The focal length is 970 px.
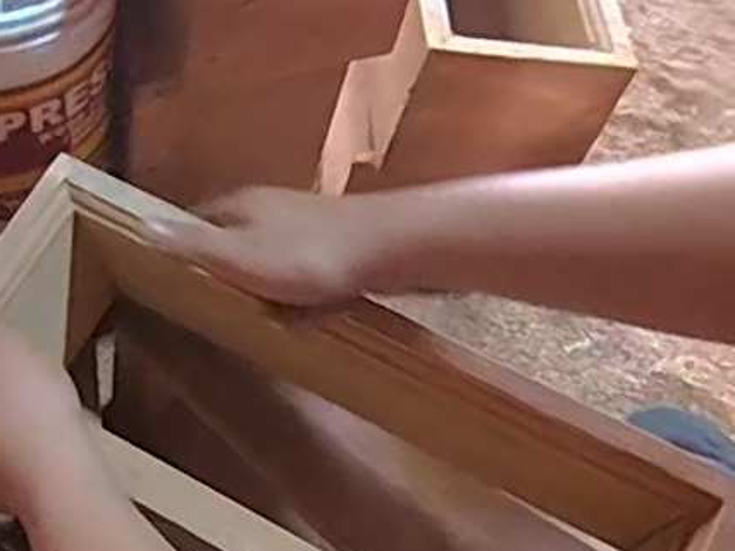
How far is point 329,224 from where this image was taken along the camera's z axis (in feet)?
1.503

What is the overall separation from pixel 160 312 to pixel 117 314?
2.7cm

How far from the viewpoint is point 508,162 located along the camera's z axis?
74.0 centimetres

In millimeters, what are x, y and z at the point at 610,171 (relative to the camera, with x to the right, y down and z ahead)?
(101, -43, 428)

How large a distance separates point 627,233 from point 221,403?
0.289m

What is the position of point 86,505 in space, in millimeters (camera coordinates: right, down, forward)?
(-117, 96, 390)

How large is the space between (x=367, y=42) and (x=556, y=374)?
35.1 centimetres

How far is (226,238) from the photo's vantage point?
1.554 feet

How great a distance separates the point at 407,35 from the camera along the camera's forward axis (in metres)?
0.702

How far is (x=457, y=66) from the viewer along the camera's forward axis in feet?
2.201

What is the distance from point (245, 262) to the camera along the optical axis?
46.5 centimetres

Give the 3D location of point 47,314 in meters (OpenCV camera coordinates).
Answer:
(-0.181, 0.022, 0.531)

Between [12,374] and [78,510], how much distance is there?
8.5cm

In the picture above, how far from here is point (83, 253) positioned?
0.549 m

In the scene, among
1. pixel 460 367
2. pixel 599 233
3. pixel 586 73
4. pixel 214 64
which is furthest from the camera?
pixel 586 73

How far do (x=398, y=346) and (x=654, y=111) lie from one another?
62.2 cm

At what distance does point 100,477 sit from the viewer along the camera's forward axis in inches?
16.30

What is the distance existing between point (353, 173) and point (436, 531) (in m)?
0.297

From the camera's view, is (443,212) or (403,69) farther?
(403,69)

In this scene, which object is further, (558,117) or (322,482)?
(558,117)

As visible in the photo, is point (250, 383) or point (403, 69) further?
point (403, 69)

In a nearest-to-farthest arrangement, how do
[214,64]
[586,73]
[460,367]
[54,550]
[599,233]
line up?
[54,550] → [599,233] → [460,367] → [214,64] → [586,73]

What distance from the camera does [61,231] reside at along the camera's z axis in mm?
532
